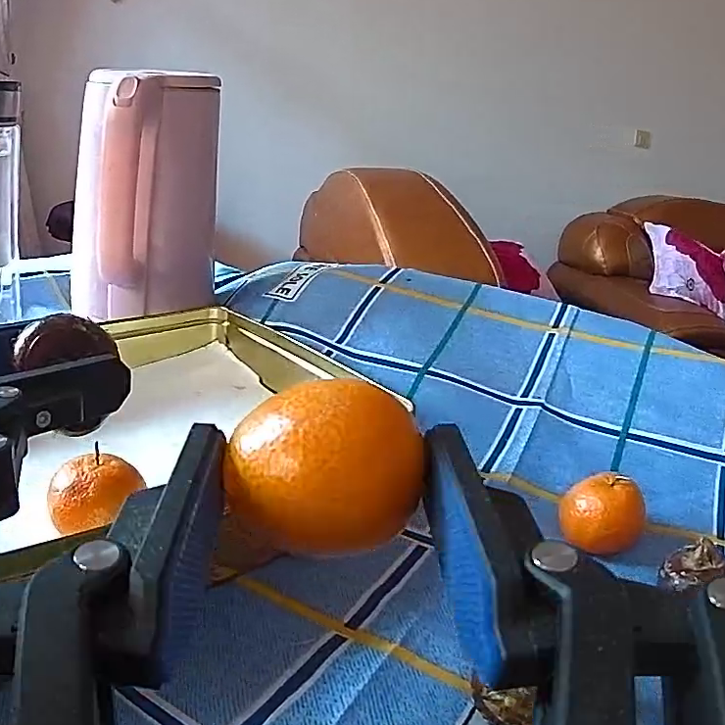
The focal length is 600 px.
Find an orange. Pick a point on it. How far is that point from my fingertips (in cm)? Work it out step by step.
Where the fingertips would meet: at (324, 450), depth ~ 12.9 cm
Orange: at (320, 460), depth ~ 10.2 cm
Forward = object depth - fingertip depth = 10.2 - 12.9 = -2.7 cm
Right of the fingertips ~ -0.1 cm
Down from the fingertips ~ -0.6 cm
Straight-line distance = sqrt(forward**2 + right**2 + down**2) = sqrt((-2.7)**2 + (-0.1)**2 + (-0.6)**2) = 2.8 cm
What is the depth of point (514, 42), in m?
2.47
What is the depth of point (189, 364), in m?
0.42
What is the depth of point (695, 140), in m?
2.62
